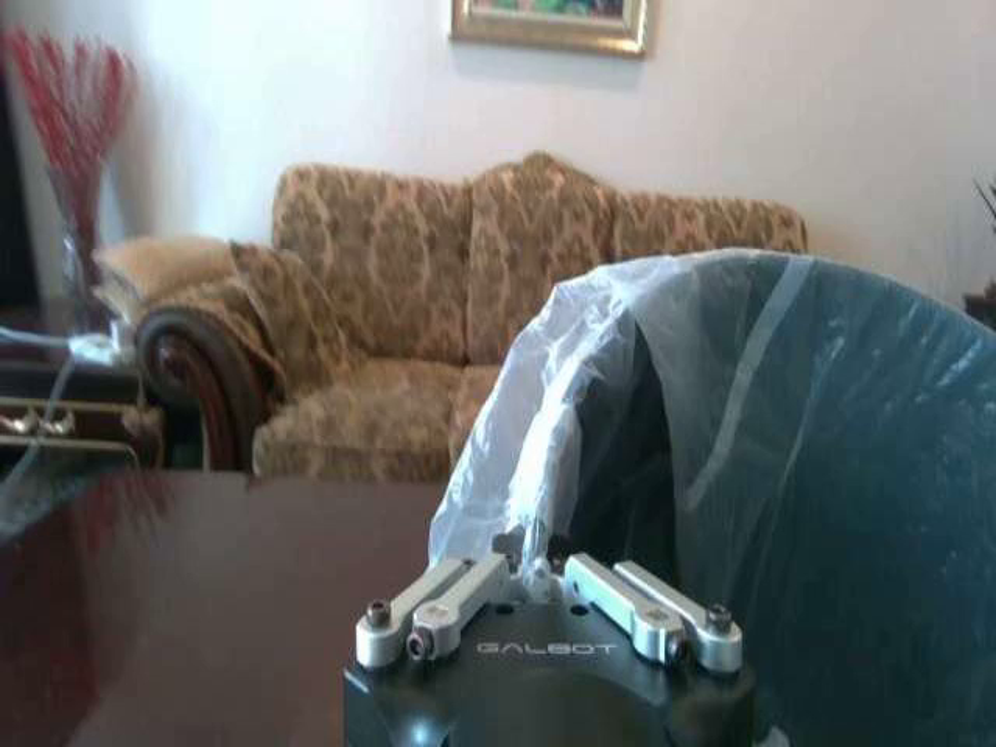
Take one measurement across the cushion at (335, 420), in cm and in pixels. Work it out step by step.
Physical size ≈ 49.8 cm
Edge pixels: (270, 420), (448, 420)
Size in pixels = 448 - 270 = 178 px
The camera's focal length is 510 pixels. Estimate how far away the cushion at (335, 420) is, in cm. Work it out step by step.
Depth = focal length * physical size / size in pixels = 510 * 49.8 / 178 = 142.7 cm
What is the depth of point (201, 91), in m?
2.095
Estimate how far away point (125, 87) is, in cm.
207.5
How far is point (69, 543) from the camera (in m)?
0.768
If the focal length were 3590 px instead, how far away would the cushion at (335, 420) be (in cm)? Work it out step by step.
Depth = focal length * physical size / size in pixels = 3590 * 49.8 / 178 = 1004.4 cm
